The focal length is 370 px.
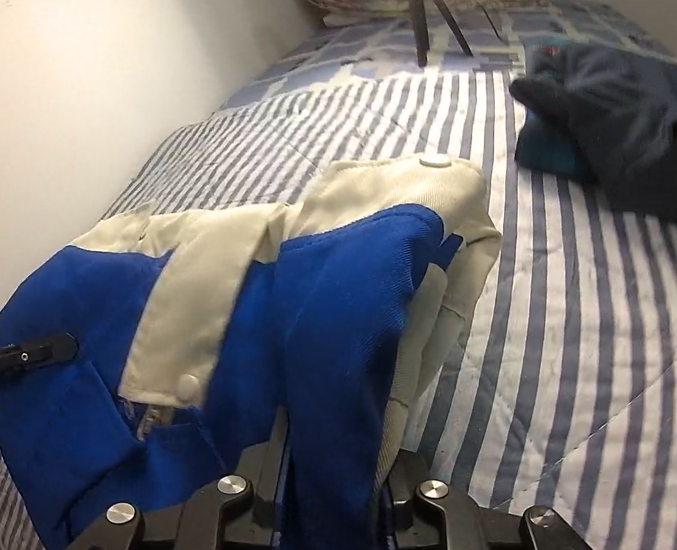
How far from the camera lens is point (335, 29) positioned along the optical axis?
2.830 ft

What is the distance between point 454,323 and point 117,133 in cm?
63.8

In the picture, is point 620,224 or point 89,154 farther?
point 89,154

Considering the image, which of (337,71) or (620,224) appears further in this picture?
(337,71)

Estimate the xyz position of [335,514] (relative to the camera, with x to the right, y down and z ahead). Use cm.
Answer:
(0.0, 5.9, 7.8)

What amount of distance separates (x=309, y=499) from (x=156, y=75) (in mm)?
731

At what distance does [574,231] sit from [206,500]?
0.245m

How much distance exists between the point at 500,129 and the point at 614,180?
0.130 metres

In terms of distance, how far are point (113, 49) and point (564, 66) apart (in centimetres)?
66.0

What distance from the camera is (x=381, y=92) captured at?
0.434 meters

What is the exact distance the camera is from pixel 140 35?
50.2cm

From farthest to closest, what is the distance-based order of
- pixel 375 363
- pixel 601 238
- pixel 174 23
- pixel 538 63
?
pixel 174 23 → pixel 538 63 → pixel 601 238 → pixel 375 363

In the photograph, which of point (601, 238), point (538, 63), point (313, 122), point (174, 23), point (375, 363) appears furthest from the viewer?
point (174, 23)

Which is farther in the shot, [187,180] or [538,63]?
[187,180]

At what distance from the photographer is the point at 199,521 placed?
57mm

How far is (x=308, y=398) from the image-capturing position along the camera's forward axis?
0.092 metres

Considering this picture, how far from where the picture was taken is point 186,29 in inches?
22.99

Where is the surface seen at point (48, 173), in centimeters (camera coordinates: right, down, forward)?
(-44.2, -17.5, 42.5)

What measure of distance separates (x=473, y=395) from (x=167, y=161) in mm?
545

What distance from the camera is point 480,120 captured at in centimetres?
32.6

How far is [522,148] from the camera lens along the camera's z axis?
25.9cm

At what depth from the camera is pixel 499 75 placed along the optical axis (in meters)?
0.386

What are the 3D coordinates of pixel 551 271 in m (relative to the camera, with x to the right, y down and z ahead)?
(0.127, -0.005, 0.193)
